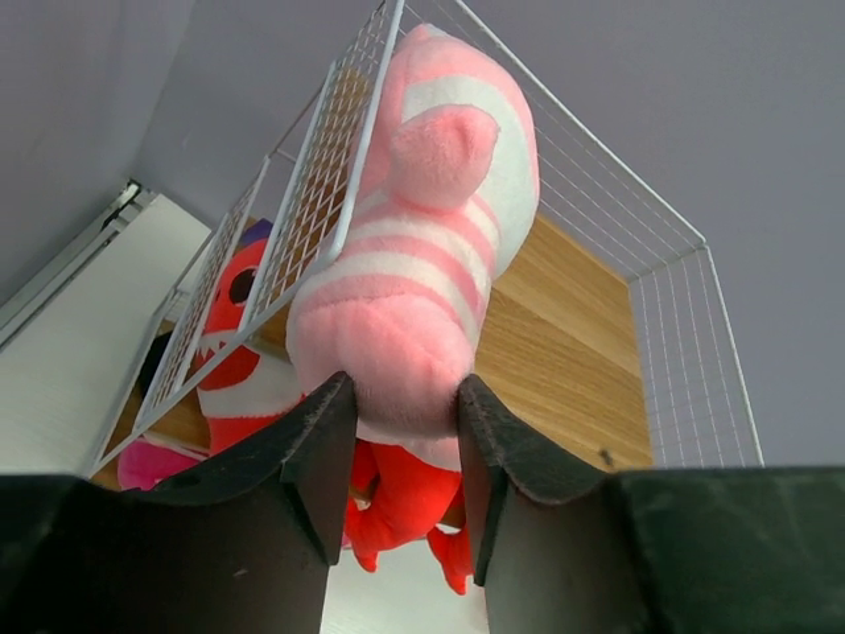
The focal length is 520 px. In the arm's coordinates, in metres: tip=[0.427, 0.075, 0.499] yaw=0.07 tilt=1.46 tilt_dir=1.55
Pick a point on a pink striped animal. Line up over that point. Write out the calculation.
Pink striped animal: pixel (391, 316)
Where the gripper would land: (406, 380)
Offset right in the image ≈ -0.011 m
Offset up in the image ≈ 0.015 m
Image right, in the arm's axes = (cos(yaw), sin(yaw)) = (cos(0.07), sin(0.07)) = (0.998, 0.070)
Image up, in the arm's axes = (-sin(yaw), cos(yaw)) = (-0.070, 0.998)
Move = offset right × image right + offset up × image up = -0.011 × (0.998, 0.070) + 0.015 × (-0.070, 0.998) = (-0.012, 0.014) m
Goal = tip + move = (0.427, 0.075) + (-0.012, 0.014) = (0.415, 0.089) m
Distance to move = √((-0.012)² + 0.014²) = 0.018 m
Lined up before the move (within 0.02 m)? 0.018 < 0.02, so yes
